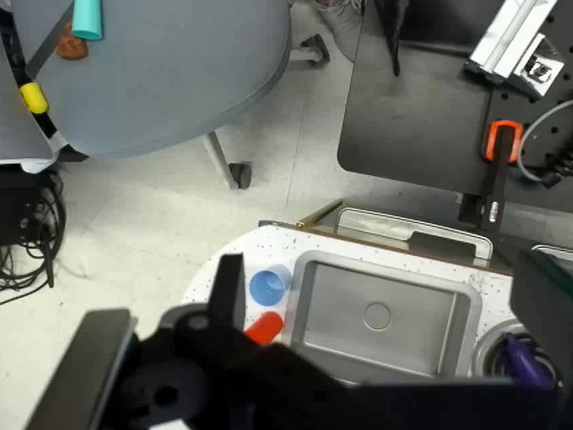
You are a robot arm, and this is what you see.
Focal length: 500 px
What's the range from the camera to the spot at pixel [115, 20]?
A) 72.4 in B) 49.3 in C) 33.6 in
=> C
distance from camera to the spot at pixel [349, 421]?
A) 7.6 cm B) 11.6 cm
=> A
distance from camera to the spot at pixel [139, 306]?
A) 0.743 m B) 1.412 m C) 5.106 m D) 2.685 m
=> B
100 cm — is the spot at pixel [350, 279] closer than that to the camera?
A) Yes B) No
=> A
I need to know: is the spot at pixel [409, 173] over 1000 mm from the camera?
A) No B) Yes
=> A
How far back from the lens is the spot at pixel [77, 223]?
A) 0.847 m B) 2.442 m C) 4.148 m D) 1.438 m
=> D
